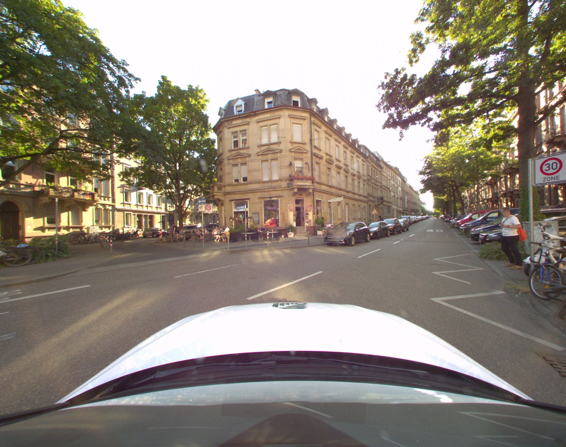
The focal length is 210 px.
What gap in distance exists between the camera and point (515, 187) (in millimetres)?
32640

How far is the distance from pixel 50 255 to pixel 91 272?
3975 millimetres

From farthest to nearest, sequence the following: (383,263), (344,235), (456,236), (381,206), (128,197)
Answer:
(381,206)
(128,197)
(456,236)
(344,235)
(383,263)

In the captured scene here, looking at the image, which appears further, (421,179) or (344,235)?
(421,179)

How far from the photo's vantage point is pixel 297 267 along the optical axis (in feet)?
23.2

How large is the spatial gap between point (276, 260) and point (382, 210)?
44098mm

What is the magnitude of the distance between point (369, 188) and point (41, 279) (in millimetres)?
40879

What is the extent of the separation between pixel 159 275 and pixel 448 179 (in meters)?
31.3

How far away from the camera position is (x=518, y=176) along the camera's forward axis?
31464mm

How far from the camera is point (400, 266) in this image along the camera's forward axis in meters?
6.98

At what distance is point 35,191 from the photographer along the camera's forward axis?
19.3 m

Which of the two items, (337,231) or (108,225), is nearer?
(337,231)

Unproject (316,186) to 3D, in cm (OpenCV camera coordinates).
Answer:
(315, -369, 2223)

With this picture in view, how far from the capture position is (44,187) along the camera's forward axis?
19545 millimetres

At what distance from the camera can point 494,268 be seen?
6.38 meters

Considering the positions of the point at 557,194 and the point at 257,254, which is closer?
the point at 257,254

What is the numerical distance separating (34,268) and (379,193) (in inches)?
1894

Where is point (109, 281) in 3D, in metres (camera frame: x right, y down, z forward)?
(-5.39, 1.77, 6.41)

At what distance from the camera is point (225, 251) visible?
43.0 feet

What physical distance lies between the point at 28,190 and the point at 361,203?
3841cm

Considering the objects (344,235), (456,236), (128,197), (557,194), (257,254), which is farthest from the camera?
(128,197)

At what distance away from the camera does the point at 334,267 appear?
7000 millimetres

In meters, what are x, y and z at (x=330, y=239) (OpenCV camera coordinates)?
(2.75, 1.07, 13.36)
